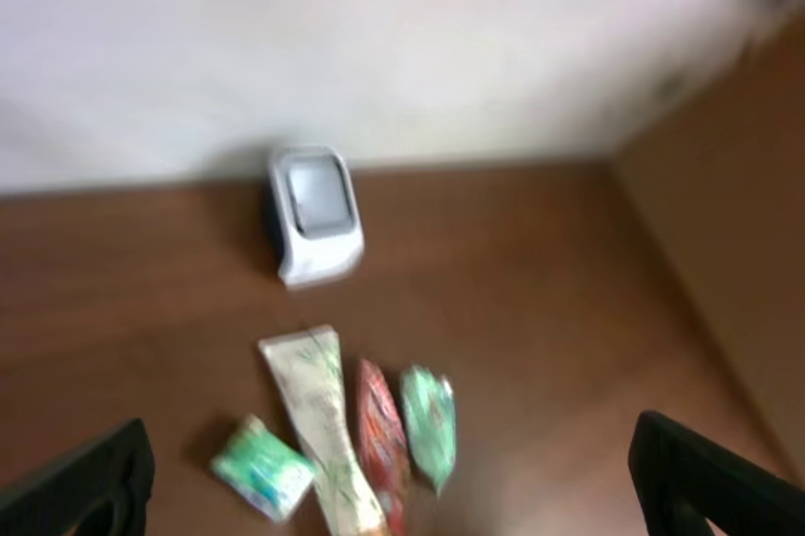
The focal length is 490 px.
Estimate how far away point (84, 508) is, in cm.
7.7
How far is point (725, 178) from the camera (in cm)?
86.8
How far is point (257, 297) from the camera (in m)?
0.504
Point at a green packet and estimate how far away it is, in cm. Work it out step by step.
Pixel: (259, 465)
Opposite edges: (228, 440), (300, 499)
Apparent span = √((300 - 228)² + (499 - 440)²) = 93 px
Physical span ≈ 7.8 cm
Distance from the camera = focal length · physical span / apparent span = 490 · 7.8 / 93 = 41.1 cm
